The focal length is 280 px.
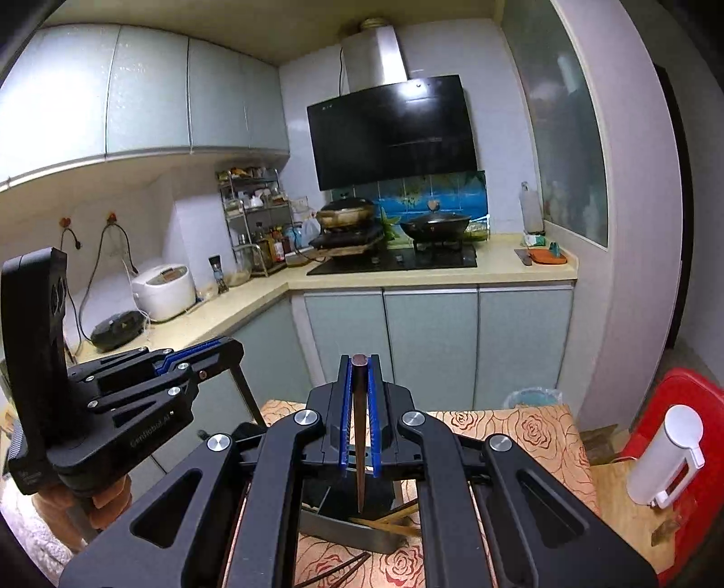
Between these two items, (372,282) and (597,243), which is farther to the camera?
(372,282)

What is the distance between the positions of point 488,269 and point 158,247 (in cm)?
156.4

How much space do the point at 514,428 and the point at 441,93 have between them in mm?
1399

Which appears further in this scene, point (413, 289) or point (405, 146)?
point (405, 146)

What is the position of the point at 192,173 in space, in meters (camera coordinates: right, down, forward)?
(-0.829, -0.611, 1.099)

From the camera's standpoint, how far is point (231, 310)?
0.97 meters

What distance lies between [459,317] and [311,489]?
0.86 m

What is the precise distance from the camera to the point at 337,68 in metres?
1.23

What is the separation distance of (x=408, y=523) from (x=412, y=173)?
4.523ft

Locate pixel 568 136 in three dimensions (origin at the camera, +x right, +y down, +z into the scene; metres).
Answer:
(0.733, -0.563, 0.648)

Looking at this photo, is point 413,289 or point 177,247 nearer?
point 413,289

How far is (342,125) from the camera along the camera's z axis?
1.28 meters

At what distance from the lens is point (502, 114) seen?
1084 mm

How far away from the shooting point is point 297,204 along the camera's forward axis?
5.501 feet

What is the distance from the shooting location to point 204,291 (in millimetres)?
1173

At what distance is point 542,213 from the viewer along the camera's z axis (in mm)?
1162

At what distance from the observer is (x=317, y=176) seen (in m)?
1.44
